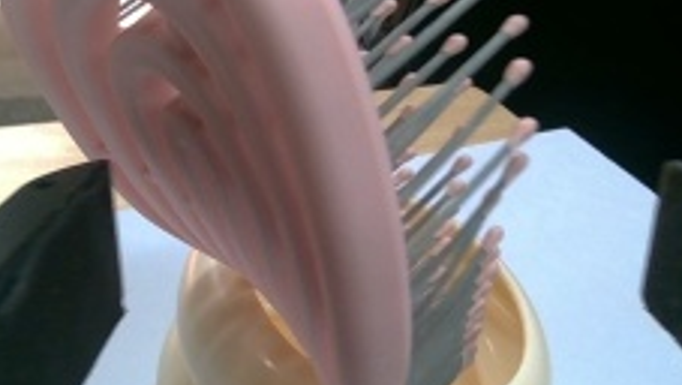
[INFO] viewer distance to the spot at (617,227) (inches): 17
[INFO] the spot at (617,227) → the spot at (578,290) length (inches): 3
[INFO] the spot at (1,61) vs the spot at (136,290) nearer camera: spot at (136,290)
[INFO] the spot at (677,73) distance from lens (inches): 40
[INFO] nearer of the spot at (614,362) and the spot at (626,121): spot at (614,362)
